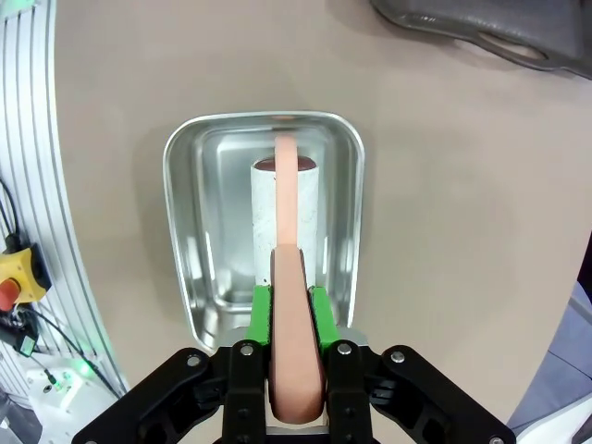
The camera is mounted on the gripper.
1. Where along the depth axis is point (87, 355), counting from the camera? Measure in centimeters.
Depth: 50.2 cm.
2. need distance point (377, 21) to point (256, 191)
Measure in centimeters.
The distance is about 16.9 cm.
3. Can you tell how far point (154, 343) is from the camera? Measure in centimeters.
Close to 31.7 cm.
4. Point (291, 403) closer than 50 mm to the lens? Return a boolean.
False
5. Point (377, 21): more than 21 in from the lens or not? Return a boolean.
False
